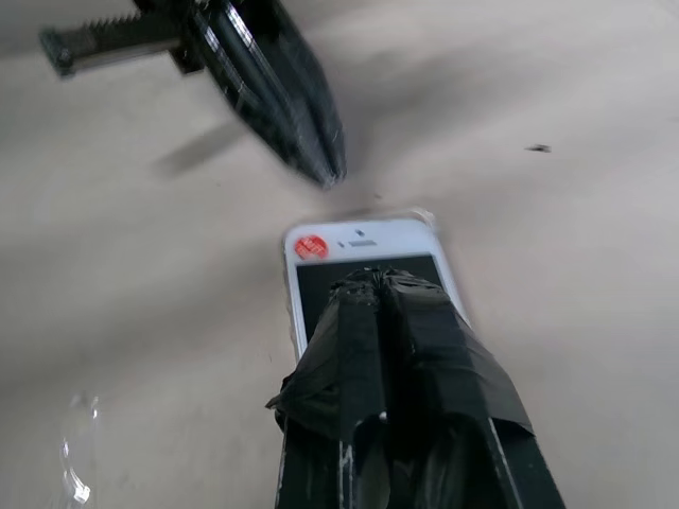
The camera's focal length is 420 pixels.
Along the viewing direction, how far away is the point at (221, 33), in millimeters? 136 millimeters
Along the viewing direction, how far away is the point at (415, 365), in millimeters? 61 millimeters
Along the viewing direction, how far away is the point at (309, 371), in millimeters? 64 millimeters
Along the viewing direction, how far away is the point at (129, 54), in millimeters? 142 millimeters
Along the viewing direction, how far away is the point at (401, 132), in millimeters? 184 millimeters
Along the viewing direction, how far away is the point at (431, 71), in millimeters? 200 millimeters
